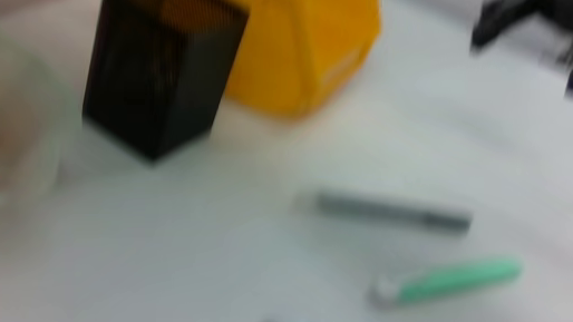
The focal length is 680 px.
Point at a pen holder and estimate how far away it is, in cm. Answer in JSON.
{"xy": [167, 38], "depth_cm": 41.5}
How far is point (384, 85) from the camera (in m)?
0.664
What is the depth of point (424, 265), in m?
0.461
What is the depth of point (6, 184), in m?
0.394
